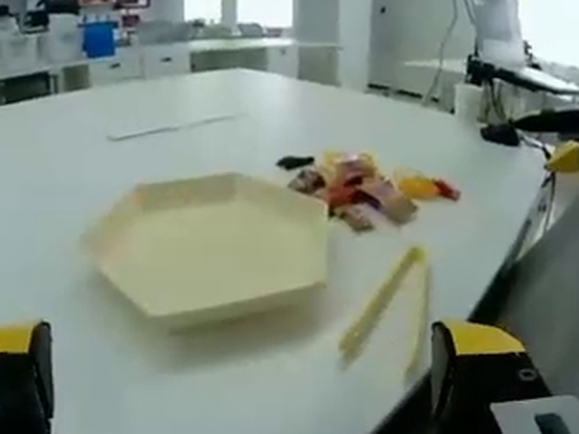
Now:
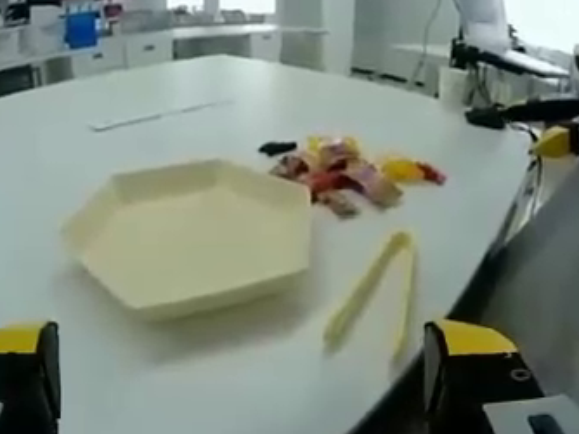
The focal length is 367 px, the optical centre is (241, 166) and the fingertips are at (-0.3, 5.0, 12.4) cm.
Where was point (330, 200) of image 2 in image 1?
[346, 215]
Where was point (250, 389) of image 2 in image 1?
[265, 398]
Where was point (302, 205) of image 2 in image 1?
[319, 219]
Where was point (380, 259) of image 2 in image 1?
[395, 274]
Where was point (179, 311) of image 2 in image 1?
[197, 320]
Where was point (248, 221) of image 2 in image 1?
[266, 233]
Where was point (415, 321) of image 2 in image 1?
[428, 334]
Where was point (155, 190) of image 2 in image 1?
[175, 201]
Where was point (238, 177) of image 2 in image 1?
[256, 191]
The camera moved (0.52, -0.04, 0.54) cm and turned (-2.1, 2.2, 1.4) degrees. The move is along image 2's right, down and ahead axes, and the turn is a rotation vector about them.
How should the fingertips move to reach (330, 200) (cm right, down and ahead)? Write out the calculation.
Match in image 1: (346, 215)
Lens distortion: small
Without the rotation = (346, 215) rotated by (2.1, -2.2, -1.4) degrees = (332, 199)
Shift in x = 332 − 330 = 2 px, too small to triangulate
Depth by eye ≈ 36.8 cm
Right of the camera ≈ 9.1 cm
Down from the camera ≈ 3.4 cm
From the fingertips = (right, down, depth) − fingertips = (9.1, 3.4, 36.8) − (-0.3, 5.0, 12.4) = (9.4, -1.6, 24.4) cm
Between the fingers? no
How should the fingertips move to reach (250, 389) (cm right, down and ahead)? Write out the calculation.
Match in image 1: (265, 398)
Lens distortion: too large to triangulate
Depth by eye ≈ 18.1 cm
Right of the camera ≈ 0.5 cm
Down from the camera ≈ 12.6 cm
From the fingertips = (right, down, depth) − fingertips = (0.5, 12.6, 18.1) − (-0.3, 5.0, 12.4) = (0.8, 7.6, 5.7) cm
Between the fingers? no
